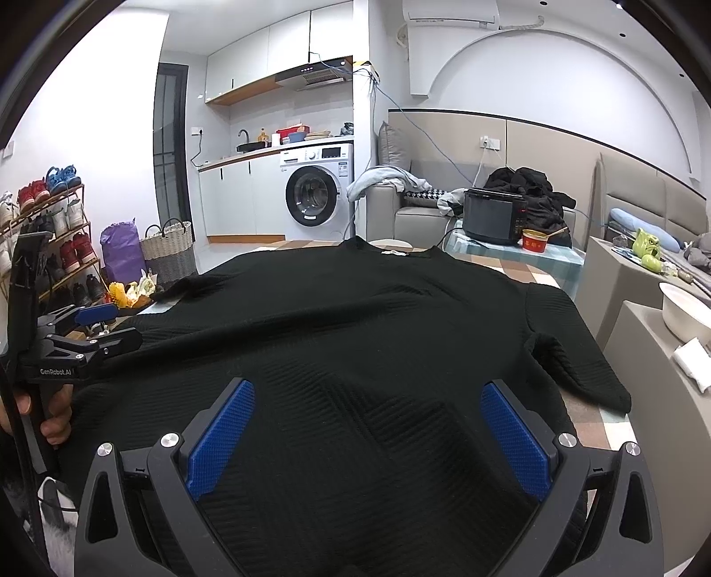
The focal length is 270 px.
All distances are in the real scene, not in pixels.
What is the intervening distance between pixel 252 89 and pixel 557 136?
3.262 meters

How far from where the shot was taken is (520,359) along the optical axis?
0.237 meters

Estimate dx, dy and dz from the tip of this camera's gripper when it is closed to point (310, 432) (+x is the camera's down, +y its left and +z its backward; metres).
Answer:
(0.055, 0.041, -0.047)

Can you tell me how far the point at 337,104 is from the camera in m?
2.223

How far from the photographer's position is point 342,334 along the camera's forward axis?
0.936 feet

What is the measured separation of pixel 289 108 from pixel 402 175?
1730mm

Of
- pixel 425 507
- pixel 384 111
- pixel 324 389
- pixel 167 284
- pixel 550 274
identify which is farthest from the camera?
pixel 384 111

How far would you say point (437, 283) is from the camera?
15.93 inches

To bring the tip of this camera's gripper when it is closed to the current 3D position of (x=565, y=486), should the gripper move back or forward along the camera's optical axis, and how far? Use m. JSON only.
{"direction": "back", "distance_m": 0.086}

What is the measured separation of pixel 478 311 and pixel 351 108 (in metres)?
2.761

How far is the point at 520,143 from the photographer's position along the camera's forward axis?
6.721ft

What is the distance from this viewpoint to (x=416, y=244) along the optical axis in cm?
180.7

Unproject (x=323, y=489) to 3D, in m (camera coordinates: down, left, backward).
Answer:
(0.111, 0.025, -0.133)

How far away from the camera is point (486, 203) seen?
1043 mm

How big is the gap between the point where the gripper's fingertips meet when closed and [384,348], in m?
0.140

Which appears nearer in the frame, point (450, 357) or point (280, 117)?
point (450, 357)

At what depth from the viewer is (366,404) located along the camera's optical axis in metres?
0.200

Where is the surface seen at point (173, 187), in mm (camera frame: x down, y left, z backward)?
(-1183, 1949, -2048)

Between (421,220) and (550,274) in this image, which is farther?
(421,220)

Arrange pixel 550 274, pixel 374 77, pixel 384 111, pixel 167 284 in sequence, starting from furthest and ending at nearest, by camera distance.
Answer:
pixel 384 111
pixel 374 77
pixel 167 284
pixel 550 274

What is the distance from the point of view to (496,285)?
39.8cm

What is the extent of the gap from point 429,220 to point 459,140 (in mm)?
1244

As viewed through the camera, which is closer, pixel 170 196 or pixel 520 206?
pixel 520 206

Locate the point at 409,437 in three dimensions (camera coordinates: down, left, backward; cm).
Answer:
(9.3, -3.0, -17.2)

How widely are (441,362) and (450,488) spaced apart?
5.16 inches

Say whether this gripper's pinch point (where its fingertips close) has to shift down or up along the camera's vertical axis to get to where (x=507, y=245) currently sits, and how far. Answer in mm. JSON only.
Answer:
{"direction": "up", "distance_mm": 299}

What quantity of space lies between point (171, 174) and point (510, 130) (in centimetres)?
342.2
